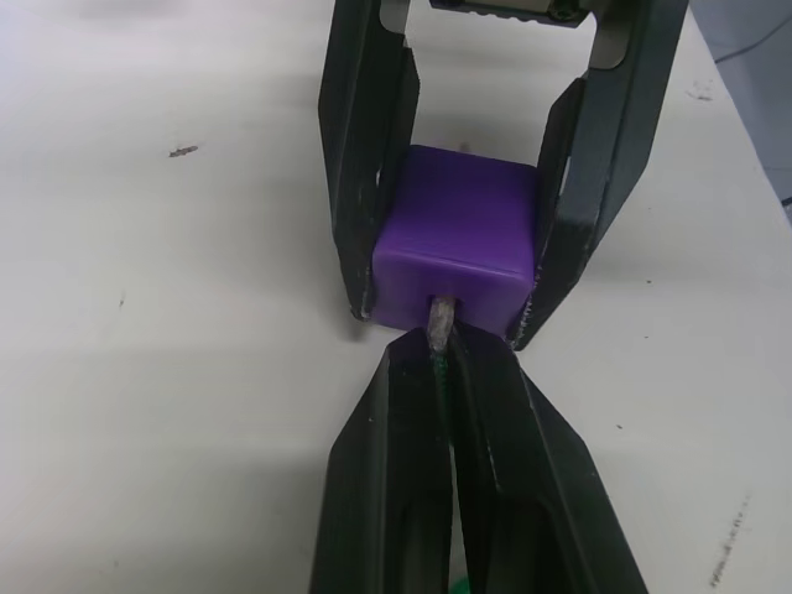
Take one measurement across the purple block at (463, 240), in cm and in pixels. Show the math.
Actual size: about 2.7 cm
Opposite edges: (380, 236), (532, 245)
Apparent size = sqrt((532 - 380)^2 + (245 - 236)^2) = 152 px
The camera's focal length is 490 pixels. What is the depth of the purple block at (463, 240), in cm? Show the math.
Depth = focal length * actual size / apparent size = 490 * 2.7 / 152 = 8.7 cm
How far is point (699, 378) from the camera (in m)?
0.103
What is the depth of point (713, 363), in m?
0.105
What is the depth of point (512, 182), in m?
0.096
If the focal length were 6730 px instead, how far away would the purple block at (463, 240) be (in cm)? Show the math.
Depth = focal length * actual size / apparent size = 6730 * 2.7 / 152 = 119.5 cm
